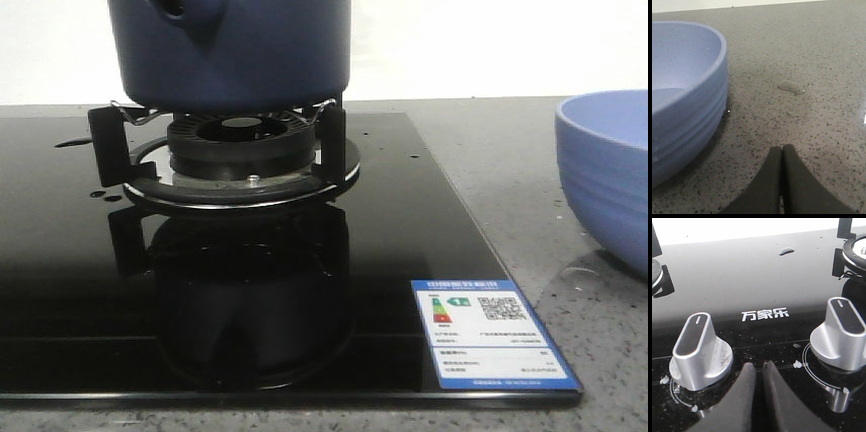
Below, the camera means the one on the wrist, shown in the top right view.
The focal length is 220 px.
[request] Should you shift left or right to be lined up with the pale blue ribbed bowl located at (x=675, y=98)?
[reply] For the pale blue ribbed bowl located at (x=675, y=98), it's left.
